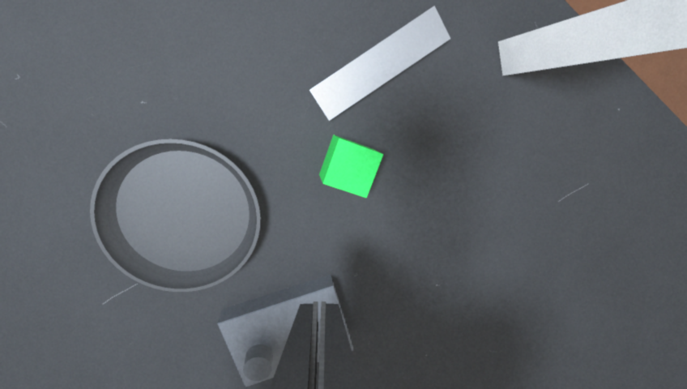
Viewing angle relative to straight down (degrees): 16°
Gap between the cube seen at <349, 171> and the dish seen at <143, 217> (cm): 3 cm
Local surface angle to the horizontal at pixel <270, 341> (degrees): 1°
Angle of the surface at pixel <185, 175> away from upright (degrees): 90°
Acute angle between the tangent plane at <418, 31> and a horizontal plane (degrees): 0°
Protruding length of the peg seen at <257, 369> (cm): 1 cm
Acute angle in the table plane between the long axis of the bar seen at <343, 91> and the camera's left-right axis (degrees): 33°
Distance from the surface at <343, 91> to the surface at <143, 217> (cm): 12 cm
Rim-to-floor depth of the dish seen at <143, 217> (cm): 1 cm
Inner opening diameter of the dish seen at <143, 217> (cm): 8 cm
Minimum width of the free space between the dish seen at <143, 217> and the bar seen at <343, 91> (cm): 5 cm
